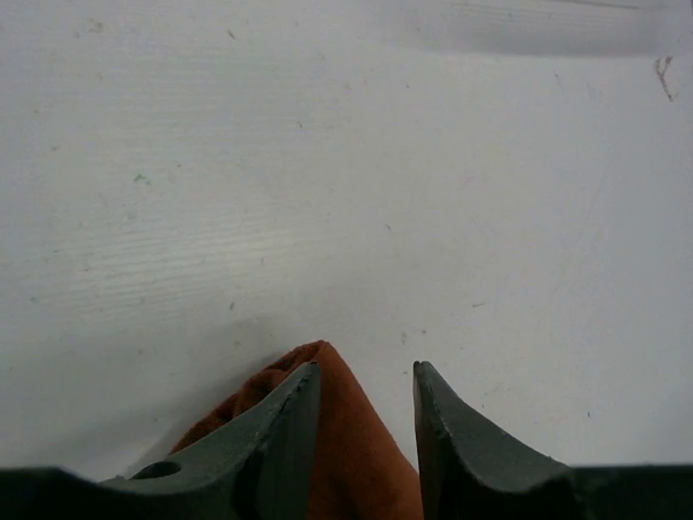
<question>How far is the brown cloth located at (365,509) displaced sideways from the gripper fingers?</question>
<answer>0.2 in left</answer>
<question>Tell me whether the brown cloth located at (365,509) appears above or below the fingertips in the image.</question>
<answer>below</answer>
